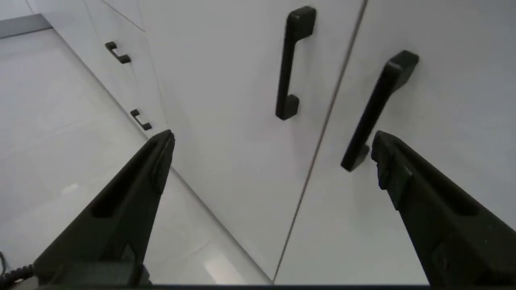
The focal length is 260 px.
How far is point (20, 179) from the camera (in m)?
0.86
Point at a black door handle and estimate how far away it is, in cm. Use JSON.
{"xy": [398, 68], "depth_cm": 14.9}
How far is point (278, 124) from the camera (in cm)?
30.0
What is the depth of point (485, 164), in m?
0.15
